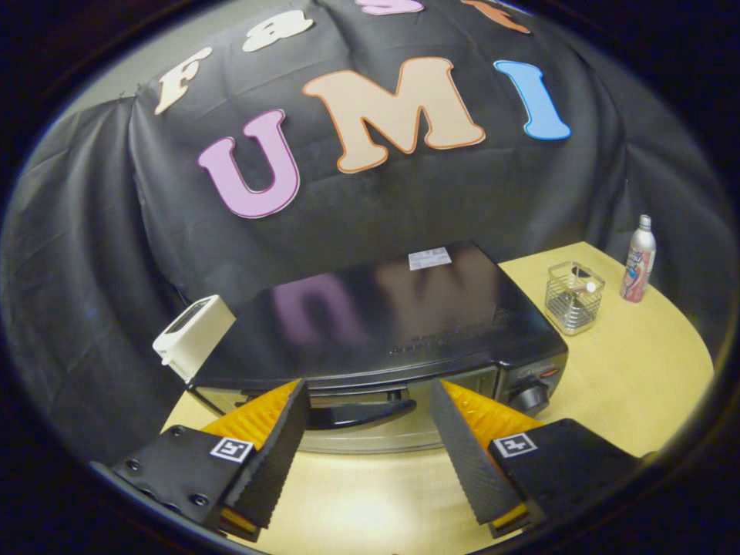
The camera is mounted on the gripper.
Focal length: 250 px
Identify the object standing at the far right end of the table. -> A bottle
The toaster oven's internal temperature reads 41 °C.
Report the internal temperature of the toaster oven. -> 41 °C
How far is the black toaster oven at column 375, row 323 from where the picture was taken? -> approx. 20.4cm
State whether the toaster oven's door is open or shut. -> The toaster oven's door is shut.
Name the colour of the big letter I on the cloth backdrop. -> Blue
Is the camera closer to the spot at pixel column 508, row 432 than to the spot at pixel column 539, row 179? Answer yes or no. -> yes
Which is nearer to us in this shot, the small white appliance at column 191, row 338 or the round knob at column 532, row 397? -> the round knob
